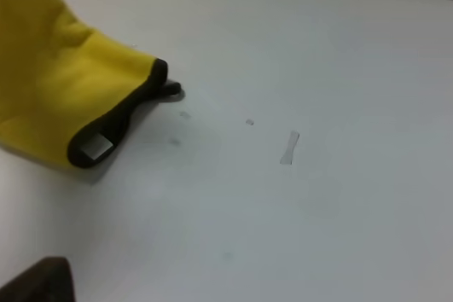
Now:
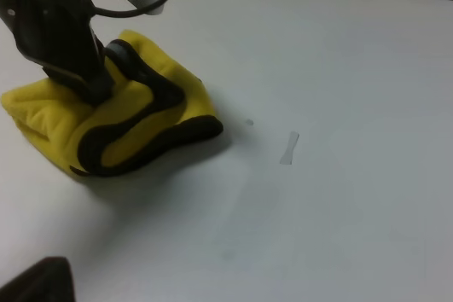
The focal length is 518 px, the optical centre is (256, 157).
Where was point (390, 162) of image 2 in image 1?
[390, 162]
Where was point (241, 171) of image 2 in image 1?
[241, 171]
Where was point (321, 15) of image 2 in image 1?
[321, 15]
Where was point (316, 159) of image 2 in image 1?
[316, 158]
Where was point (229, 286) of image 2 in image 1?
[227, 285]
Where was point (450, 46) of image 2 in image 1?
[450, 46]
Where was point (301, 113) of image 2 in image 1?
[301, 113]
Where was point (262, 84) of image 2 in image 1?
[262, 84]
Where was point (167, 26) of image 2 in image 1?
[167, 24]
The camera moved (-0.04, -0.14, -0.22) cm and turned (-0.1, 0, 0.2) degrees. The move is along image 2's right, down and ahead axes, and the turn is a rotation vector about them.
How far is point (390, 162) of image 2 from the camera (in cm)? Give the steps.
Same point in image 1: (390, 162)
Lens distortion: small
With the camera's turn undone = (390, 162) rotated by (0.1, 0, -0.2) degrees = (390, 161)
Shift in y = 161 - 162 = -1 px, too small to triangulate
Estimated depth ~ 45.9 cm
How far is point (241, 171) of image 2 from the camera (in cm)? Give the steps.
Same point in image 1: (241, 171)
Lens distortion: small
With the camera's turn undone = (241, 171) rotated by (0.1, 0, -0.2) degrees = (241, 170)
Shift in y = 170 - 171 = -1 px, too small to triangulate
Estimated depth ~ 45.8 cm
